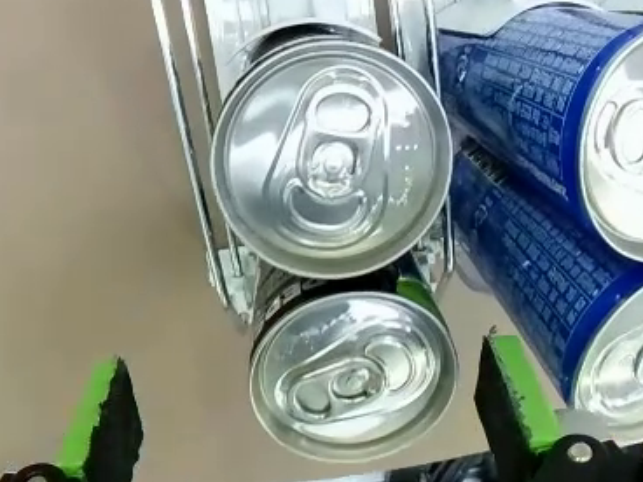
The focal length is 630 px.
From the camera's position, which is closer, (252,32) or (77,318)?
(252,32)

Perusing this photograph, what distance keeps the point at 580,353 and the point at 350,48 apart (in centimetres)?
8.8

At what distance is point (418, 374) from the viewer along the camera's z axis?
0.509 feet

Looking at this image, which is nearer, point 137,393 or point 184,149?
point 184,149

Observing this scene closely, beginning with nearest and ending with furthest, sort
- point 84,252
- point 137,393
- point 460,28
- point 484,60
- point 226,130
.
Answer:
point 226,130, point 484,60, point 460,28, point 84,252, point 137,393

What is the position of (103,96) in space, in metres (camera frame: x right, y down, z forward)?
(-0.090, -0.060, 0.246)

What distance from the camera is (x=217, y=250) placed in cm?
27.4

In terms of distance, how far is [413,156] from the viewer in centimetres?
13.4

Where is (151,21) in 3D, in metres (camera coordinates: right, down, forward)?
(-0.068, -0.088, 0.236)

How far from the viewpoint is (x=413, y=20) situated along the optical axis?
0.238m

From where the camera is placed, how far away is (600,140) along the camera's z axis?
12.4cm

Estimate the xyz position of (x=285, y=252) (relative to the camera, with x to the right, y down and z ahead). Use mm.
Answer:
(-8, 3, 140)

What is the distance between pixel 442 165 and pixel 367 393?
0.061 meters

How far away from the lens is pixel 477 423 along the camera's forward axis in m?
0.325

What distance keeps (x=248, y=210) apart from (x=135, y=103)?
5.37 inches

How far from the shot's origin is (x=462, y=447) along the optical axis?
12.99 inches

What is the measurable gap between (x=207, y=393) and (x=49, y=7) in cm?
19.5

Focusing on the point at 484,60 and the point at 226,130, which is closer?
the point at 226,130

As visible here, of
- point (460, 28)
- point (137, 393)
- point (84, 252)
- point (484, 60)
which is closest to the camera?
point (484, 60)

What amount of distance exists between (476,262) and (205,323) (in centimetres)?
13.2

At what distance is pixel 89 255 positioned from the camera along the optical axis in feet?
0.892

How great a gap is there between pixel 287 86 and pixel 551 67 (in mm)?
62

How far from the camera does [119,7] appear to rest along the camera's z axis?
9.15 inches
